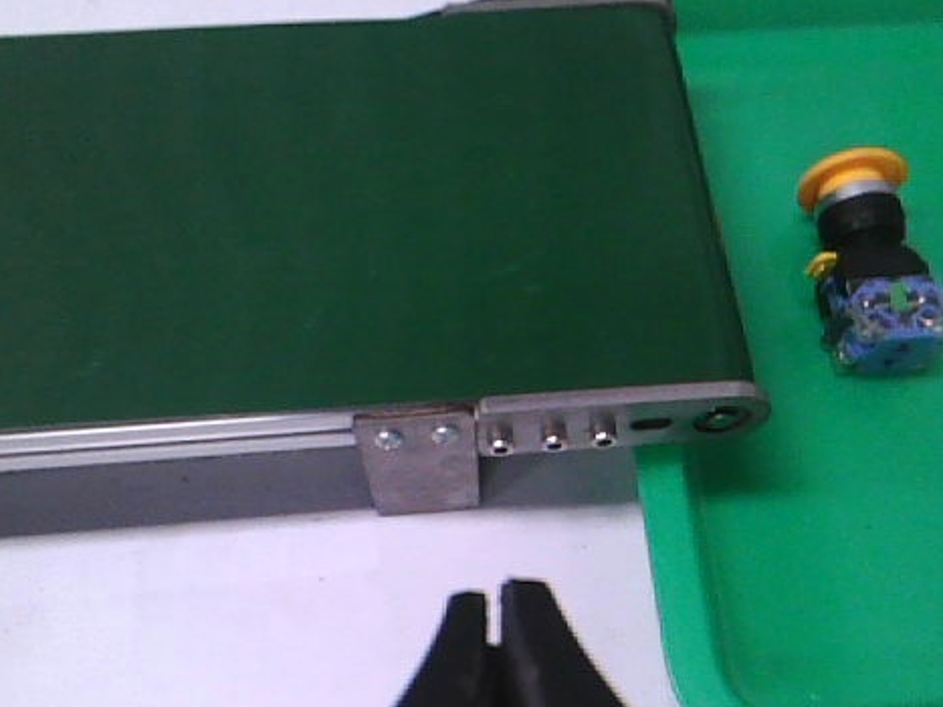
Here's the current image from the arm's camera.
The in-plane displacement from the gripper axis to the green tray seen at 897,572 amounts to 12.2 centimeters to the right and 9.0 centimeters down.
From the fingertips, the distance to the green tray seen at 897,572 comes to 23.1 centimeters.
